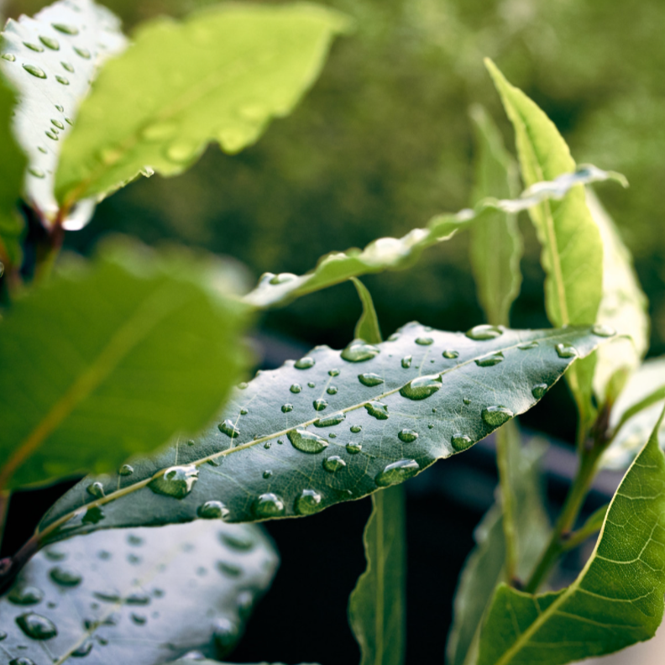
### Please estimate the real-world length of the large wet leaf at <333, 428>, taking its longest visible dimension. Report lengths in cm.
About 8.2 cm

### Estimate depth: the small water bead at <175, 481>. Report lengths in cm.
About 12.0 cm

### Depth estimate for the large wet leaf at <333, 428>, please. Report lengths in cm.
About 12.6 cm

